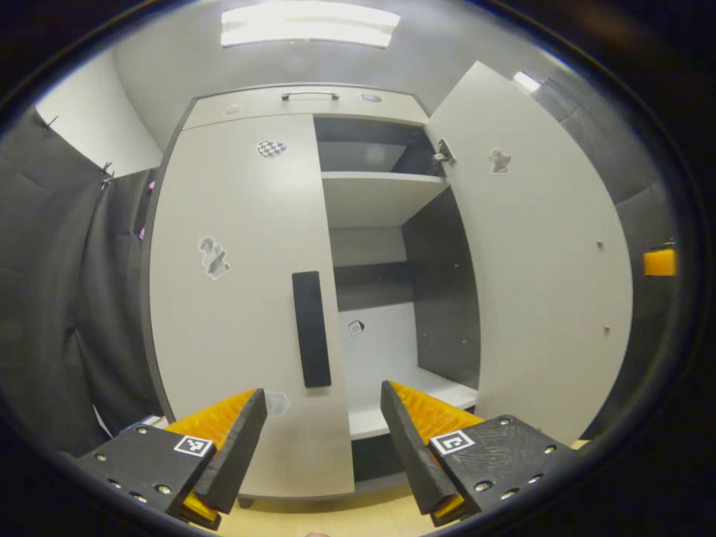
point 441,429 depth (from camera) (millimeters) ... 81
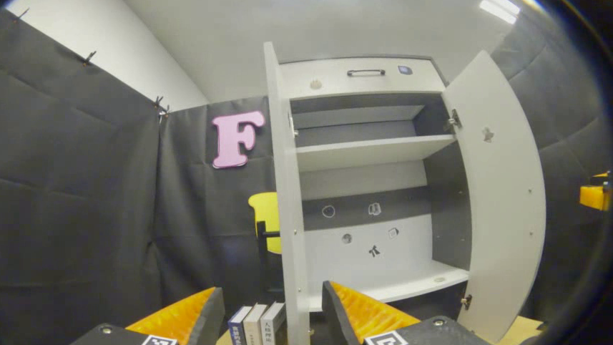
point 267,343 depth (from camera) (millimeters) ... 500
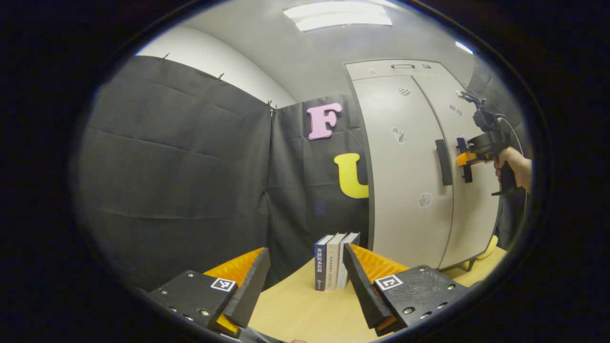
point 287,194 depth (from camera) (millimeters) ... 1119
